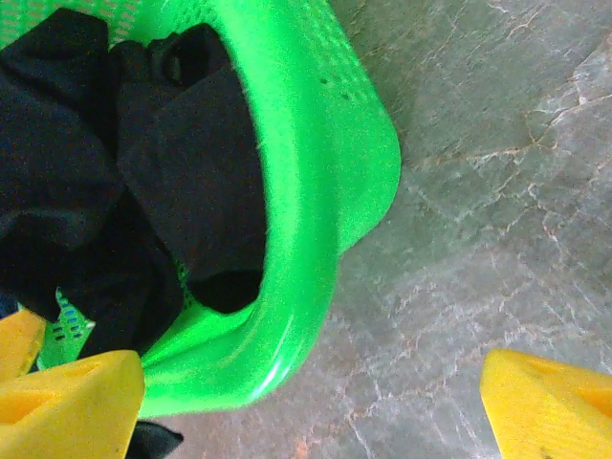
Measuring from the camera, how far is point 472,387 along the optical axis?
0.505 ft

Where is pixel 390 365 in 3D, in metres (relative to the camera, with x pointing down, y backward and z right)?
(0.068, -0.182, 0.039)

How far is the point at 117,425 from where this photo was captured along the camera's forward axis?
0.271 ft

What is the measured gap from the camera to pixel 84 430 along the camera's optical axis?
7.2 centimetres

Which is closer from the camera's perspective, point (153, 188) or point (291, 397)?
point (153, 188)

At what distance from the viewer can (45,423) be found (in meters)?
0.06

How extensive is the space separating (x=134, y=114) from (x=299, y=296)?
0.21 metres

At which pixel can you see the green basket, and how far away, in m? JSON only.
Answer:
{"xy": [330, 191], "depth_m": 0.066}

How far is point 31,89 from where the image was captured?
0.695 feet

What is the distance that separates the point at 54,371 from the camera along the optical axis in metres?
0.08

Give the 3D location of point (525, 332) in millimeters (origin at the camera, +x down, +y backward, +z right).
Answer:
(39, -136, 79)

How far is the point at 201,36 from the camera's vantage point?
195 millimetres

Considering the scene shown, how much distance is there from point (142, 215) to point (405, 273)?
196mm

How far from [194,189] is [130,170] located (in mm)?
58

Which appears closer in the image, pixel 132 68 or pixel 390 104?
pixel 390 104

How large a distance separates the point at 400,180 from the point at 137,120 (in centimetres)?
16.6

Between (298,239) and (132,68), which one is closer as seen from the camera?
(298,239)

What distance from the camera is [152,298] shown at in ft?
0.95
